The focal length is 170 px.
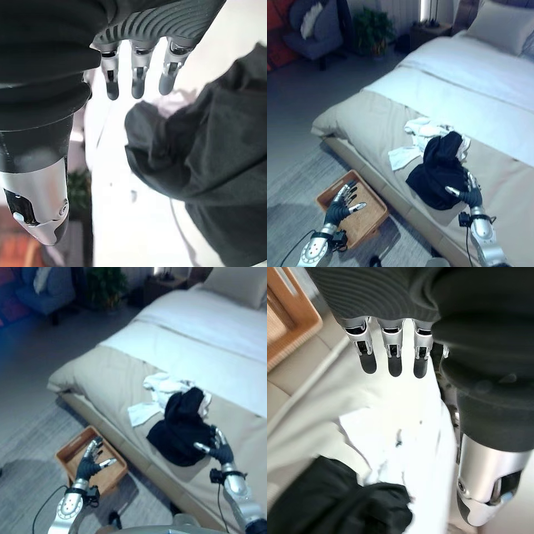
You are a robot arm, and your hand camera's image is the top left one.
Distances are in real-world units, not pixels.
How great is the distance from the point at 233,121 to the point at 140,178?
19.1 centimetres

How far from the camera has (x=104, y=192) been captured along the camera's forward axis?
81.2 cm

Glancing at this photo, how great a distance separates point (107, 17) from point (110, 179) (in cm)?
74.6

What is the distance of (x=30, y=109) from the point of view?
0.049 m

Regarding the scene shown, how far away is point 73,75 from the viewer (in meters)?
0.060

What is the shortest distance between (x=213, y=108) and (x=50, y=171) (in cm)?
25.9

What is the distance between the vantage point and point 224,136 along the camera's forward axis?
0.867 ft

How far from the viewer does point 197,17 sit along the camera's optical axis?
0.092 metres

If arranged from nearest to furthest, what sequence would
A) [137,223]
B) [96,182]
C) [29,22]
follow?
[29,22] < [137,223] < [96,182]

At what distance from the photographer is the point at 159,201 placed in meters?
0.435

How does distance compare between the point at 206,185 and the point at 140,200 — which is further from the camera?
the point at 140,200

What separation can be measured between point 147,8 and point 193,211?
0.349 m

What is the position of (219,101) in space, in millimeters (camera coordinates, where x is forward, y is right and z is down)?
(268, 120, -45)

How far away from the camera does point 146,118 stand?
37.0cm

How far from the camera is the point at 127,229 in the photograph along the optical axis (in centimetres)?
54.8

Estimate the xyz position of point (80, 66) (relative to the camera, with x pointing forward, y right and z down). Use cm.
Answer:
(6.1, -1.8, -2.4)

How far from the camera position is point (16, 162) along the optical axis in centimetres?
5.8

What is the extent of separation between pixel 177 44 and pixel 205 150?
203 mm

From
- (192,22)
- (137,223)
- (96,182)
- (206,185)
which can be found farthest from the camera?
(96,182)

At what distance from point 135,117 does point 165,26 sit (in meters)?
0.306

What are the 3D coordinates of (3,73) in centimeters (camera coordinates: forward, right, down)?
(4.1, -3.2, -1.5)

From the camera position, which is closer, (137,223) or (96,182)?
(137,223)

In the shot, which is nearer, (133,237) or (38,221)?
(38,221)
